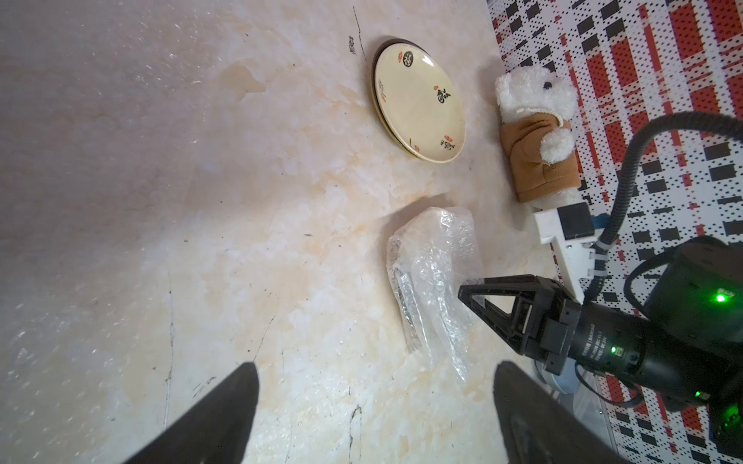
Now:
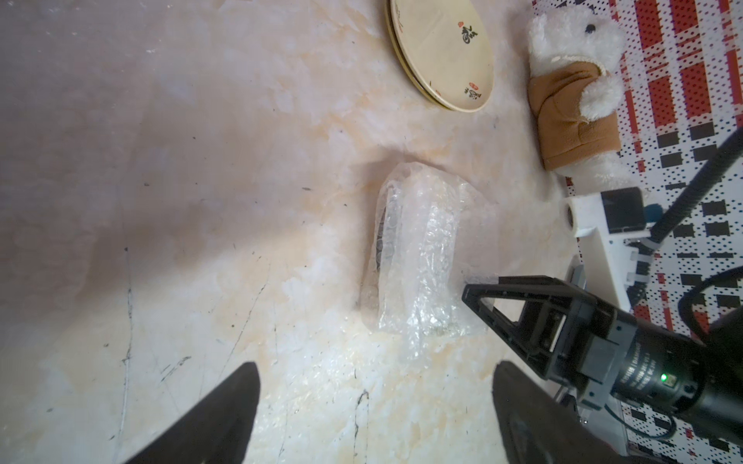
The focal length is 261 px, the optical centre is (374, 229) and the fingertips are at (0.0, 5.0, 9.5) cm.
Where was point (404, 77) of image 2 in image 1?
[388, 136]
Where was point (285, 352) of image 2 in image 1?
[290, 372]
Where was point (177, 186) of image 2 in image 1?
[208, 240]
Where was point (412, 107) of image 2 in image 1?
[395, 160]
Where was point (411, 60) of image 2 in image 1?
[392, 125]
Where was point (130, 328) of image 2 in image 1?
[172, 354]
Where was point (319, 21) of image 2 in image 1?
[318, 100]
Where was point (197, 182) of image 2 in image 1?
[223, 236]
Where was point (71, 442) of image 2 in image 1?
[127, 445]
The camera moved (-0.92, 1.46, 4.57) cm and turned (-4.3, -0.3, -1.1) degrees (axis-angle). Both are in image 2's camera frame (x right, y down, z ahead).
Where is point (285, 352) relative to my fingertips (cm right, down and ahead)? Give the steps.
Match in image 1: (290, 372)
Lens distortion: small
Corrected for the turn = (290, 372) rotated by (4.3, 0.3, 1.1) degrees = (292, 346)
Disparity in x = 292 - 285 = 7 px, too small to triangulate
Estimated depth ≈ 18.1 cm
Right of the camera ≈ -6.2 cm
Down from the camera ≈ 8.0 cm
Offset = (right, down, depth) - fingertips = (-6.2, 8.0, 18.1) - (0.0, 5.0, 9.5) = (-6.2, 3.0, 8.6) cm
Would the fingertips close on that exact spot? no
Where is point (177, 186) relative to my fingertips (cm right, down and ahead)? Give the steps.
Match in image 1: (208, 240)
Lens distortion: small
Corrected for the turn = (208, 240) rotated by (4.3, 0.3, 1.1) degrees = (210, 217)
Disparity in x = 210 - 177 = 33 px
Pixels from centre = 210 - 374 = -164 px
Depth = (focal length · move right - pixels from centre · move ahead) / disparity = (261 · (-0.92) - (-164) · 4.57) / 33 = (-240.12 - (-749.48)) / 33 = 509.36 / 33 = 15.4 cm
Right of the camera ≈ -11.6 cm
Down from the camera ≈ -2.3 cm
Offset = (right, down, depth) - fingertips = (-11.6, -2.3, 15.4) - (0.0, 5.0, 9.5) = (-11.6, -7.3, 5.9) cm
Would the fingertips close on that exact spot? no
